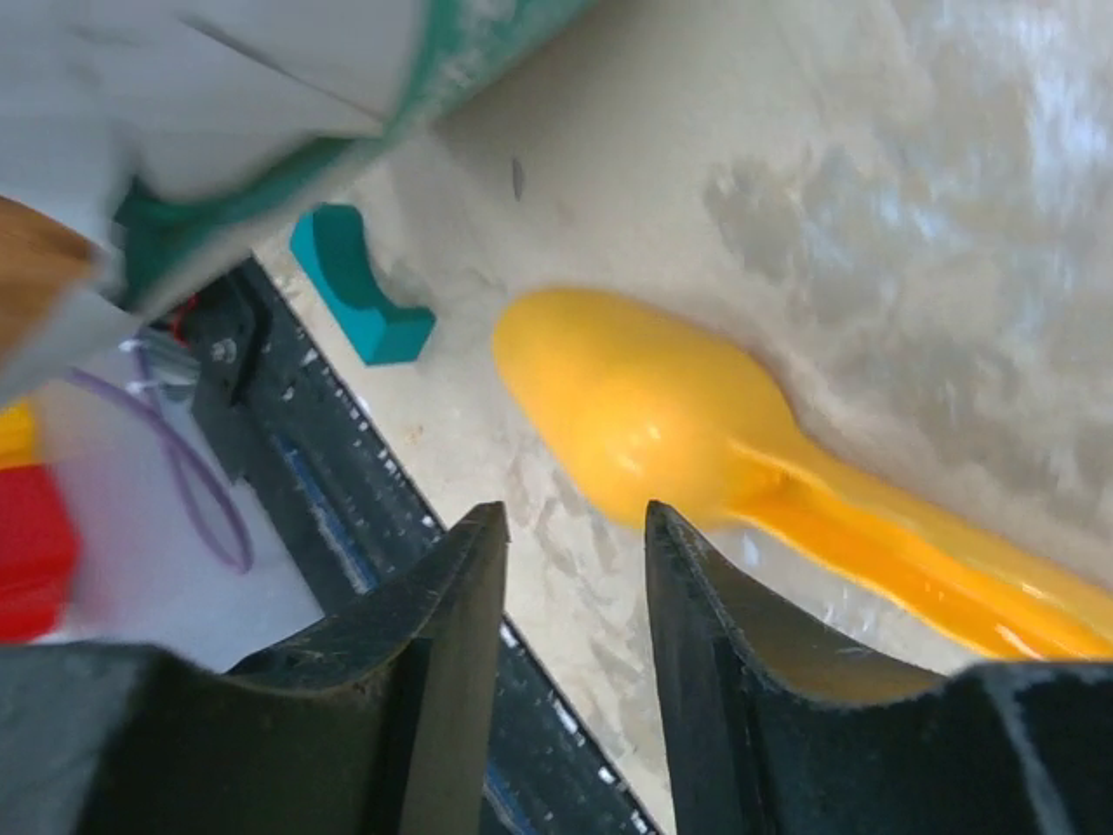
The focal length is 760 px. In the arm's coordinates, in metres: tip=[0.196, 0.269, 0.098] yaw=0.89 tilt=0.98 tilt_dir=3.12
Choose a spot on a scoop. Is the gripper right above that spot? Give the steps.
Scoop: at (658, 409)
Spot straight below the gripper: (745, 507)
Offset right in the image ≈ -0.019 m
Offset up in the image ≈ 0.025 m
Image right, in the arm's axes = (cos(yaw), sin(yaw)) = (cos(0.89), sin(0.89)) = (0.629, 0.777)
Image up, in the arm's axes = (-sin(yaw), cos(yaw)) = (-0.777, 0.629)
Move = offset right × image right + offset up × image up = -0.019 × (0.629, 0.777) + 0.025 × (-0.777, 0.629) = (-0.031, 0.001) m
Goal = tip + move = (0.196, 0.269) + (-0.031, 0.001) = (0.165, 0.270) m
Distance to move = √((-0.031)² + 0.001²) = 0.031 m
Lined up (within 0.02 m)? 0.031 ≥ 0.02, so no
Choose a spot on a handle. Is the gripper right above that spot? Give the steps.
Handle: at (995, 599)
Spot straight below the gripper: (745, 507)
Offset right in the image ≈ 0.059 m
Offset up in the image ≈ -0.014 m
Image right, in the arm's axes = (cos(yaw), sin(yaw)) = (cos(0.89), sin(0.89)) = (0.629, 0.777)
Image up, in the arm's axes = (-sin(yaw), cos(yaw)) = (-0.777, 0.629)
Move = offset right × image right + offset up × image up = 0.059 × (0.629, 0.777) + (-0.014) × (-0.777, 0.629) = (0.048, 0.037) m
Goal = tip + move = (0.196, 0.269) + (0.048, 0.037) = (0.244, 0.306) m
Distance to move = √(0.048² + 0.037²) = 0.061 m
Lined up (within 0.02 m)? 0.061 ≥ 0.02, so no
